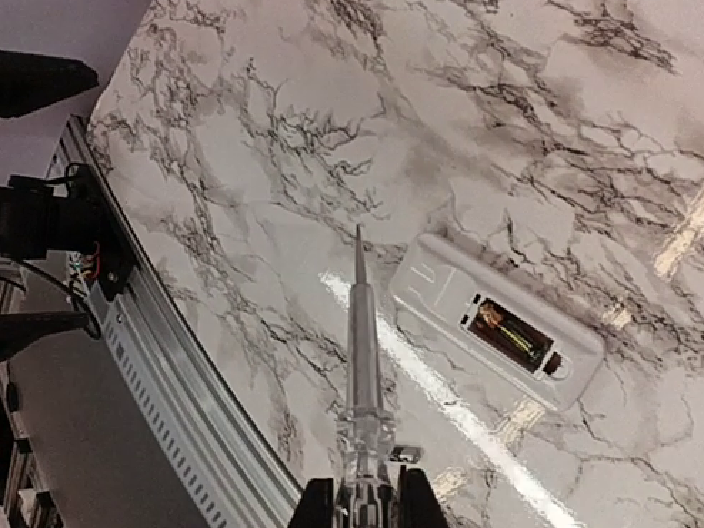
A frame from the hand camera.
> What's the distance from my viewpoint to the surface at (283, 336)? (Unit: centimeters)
Somewhere near 37.0 centimeters.
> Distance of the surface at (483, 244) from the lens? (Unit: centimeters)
The surface at (483, 244) sits about 28.7 centimeters away.
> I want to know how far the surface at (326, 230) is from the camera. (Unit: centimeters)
Around 35.2 centimeters.
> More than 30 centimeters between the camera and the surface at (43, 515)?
Yes
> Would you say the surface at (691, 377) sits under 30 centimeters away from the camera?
Yes
